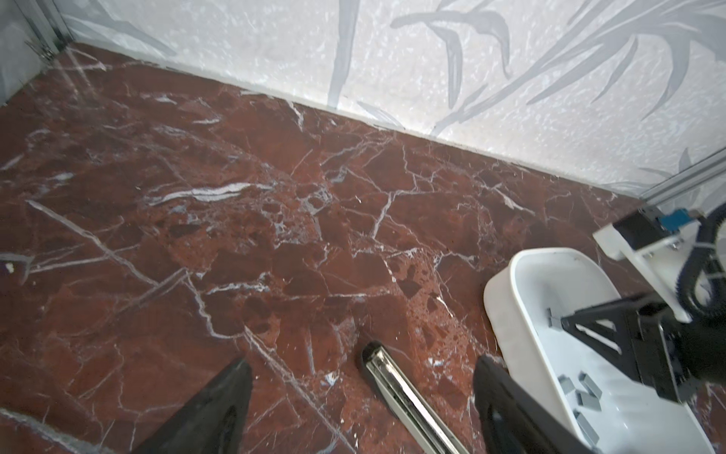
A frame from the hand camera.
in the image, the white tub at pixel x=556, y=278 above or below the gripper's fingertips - above
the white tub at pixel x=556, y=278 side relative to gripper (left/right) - right
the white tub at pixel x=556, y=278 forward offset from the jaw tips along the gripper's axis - 22 cm
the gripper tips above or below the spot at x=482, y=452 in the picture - above
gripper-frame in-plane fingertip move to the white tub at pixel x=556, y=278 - 27 cm right / 13 cm down
